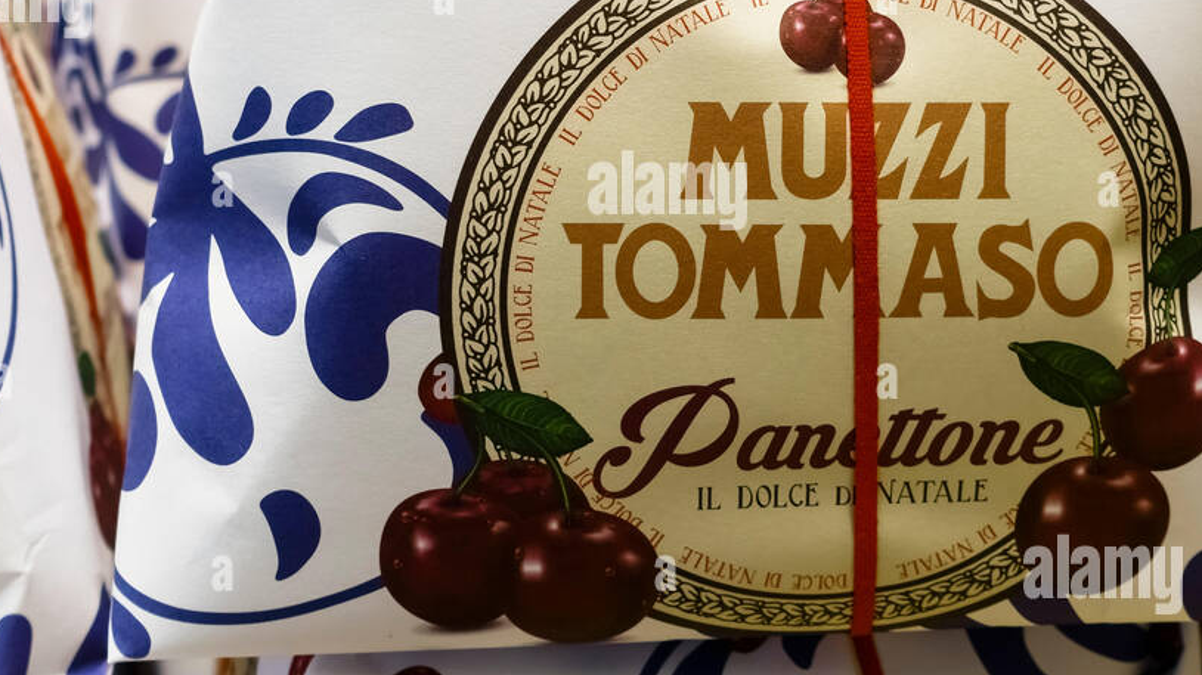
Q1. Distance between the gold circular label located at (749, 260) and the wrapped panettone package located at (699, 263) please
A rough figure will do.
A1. 1 centimeter

